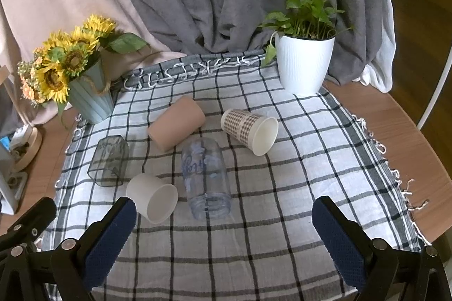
<question>In relation to the pink cup near 176,124, is the checked cloth near 255,232 right or left in the image?</question>
<answer>Right.</answer>
<question>Pretend the robot grabs the white cup near 152,197 and brings it to the checked paper cup near 249,128. Does the gripper carry it left or right in the frame?</question>
<answer>Right.</answer>
<question>In image coordinates, must the white cup near 152,197 move up or down to reach the white potted plant?</question>
<answer>Up.</answer>
<question>Which direction, right or left, gets the sunflower vase over to the white potted plant?</question>
<answer>Right.</answer>
